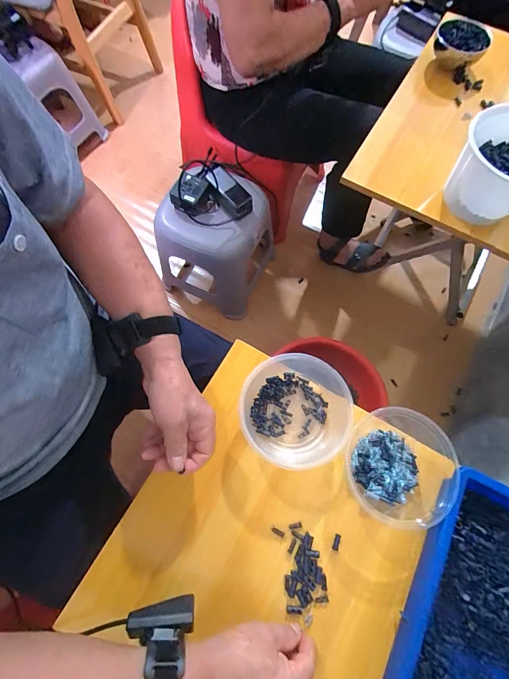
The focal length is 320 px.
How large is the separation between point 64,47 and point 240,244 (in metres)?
1.07

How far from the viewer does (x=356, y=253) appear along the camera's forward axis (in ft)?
3.40

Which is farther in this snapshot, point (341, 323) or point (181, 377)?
point (341, 323)

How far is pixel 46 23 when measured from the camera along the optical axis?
110.1 cm

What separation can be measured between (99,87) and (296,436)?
1531 millimetres

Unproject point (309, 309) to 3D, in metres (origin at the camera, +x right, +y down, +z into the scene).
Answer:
(0.191, -0.105, 1.121)

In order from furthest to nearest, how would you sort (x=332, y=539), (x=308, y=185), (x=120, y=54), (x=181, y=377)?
(x=120, y=54), (x=308, y=185), (x=332, y=539), (x=181, y=377)

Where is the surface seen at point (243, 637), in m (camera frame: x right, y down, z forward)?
(-0.011, 0.303, 0.330)

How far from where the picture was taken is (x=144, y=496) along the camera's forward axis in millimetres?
452

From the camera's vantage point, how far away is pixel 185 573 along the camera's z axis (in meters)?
0.41

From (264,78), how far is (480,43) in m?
0.48

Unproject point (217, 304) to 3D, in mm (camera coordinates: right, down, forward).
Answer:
(-121, -113, 1057)

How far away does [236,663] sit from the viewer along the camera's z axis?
0.31 meters

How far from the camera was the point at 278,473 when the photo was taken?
17.28 inches

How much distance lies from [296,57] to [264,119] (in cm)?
19.6

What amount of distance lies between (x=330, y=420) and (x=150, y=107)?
5.350 feet

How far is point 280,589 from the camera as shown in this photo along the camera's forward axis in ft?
1.30

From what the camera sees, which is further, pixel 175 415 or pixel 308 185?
pixel 308 185

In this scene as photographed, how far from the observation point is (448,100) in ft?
2.43

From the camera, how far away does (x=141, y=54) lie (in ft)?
5.15

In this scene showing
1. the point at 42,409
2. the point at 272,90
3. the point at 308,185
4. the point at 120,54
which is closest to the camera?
the point at 42,409

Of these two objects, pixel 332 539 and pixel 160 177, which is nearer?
pixel 332 539

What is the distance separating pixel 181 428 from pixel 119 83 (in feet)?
5.74
